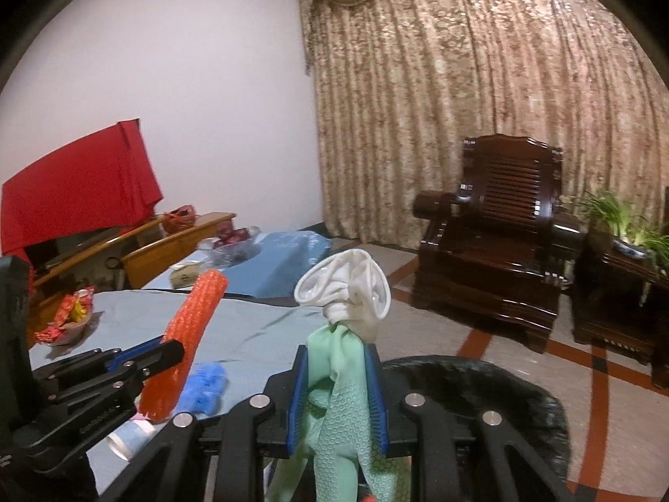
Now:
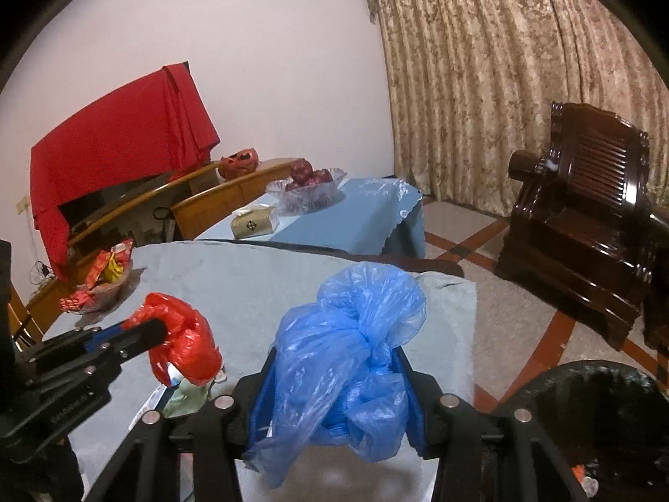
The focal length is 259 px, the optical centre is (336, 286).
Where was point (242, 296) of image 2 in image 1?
hidden
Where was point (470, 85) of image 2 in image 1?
[391, 131]
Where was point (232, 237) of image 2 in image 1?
[170, 287]
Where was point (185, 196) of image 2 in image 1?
[133, 248]
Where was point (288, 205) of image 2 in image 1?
[215, 261]
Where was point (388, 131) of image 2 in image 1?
[317, 181]
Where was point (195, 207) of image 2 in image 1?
[142, 259]
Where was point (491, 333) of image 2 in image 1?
[404, 356]
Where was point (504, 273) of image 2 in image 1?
[421, 304]
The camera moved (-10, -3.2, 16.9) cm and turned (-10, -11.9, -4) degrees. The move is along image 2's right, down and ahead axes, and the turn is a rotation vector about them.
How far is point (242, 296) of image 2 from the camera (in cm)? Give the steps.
In image 1: hidden, so can't triangulate
Depth ≈ 44.3 cm
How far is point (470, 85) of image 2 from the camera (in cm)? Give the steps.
In image 1: (391, 131)
Lens distortion: too large to triangulate
Depth ≈ 131.2 cm
